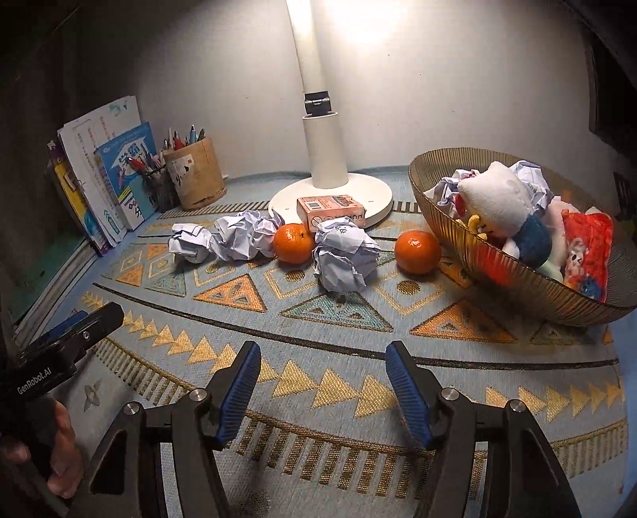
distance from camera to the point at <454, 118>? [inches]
9.8 in.
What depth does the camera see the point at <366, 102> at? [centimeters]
27.6 cm.
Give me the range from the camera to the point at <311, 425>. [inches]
5.0 in.
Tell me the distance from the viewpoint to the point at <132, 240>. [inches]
14.7 in.
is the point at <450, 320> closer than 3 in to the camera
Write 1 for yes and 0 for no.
0
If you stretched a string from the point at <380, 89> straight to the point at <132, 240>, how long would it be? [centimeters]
50.3 cm.
